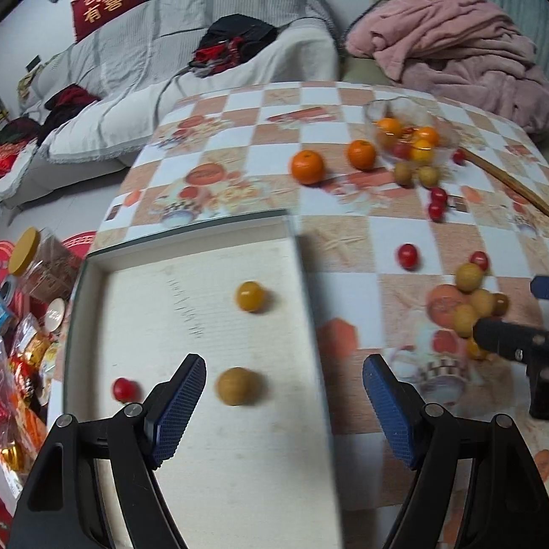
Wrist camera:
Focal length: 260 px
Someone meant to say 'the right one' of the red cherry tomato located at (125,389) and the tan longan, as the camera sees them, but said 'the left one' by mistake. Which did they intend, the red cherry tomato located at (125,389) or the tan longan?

the tan longan

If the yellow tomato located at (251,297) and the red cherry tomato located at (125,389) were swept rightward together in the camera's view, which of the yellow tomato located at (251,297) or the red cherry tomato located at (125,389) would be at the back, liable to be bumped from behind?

the red cherry tomato

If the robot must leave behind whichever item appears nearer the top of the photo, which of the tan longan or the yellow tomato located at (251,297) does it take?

the tan longan

